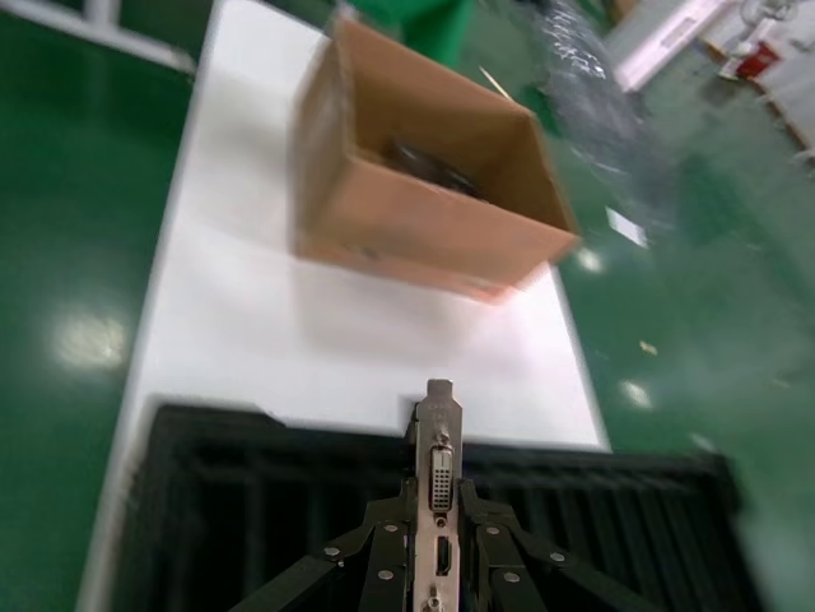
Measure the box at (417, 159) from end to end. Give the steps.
True size ≈ 35.1 cm
Endpoints: (295, 130), (559, 193)
Apparent size = √((559 - 295)² + (193 - 130)²) = 271 px
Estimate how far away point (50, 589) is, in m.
0.81
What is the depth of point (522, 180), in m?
0.72
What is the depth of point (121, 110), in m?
1.35
